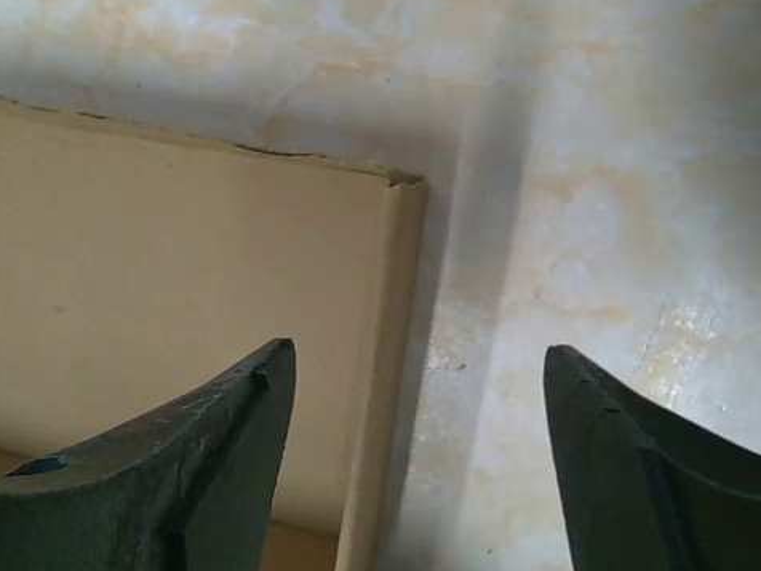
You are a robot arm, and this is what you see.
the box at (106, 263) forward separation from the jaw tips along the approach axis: 12.1 cm
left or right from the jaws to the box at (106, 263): left
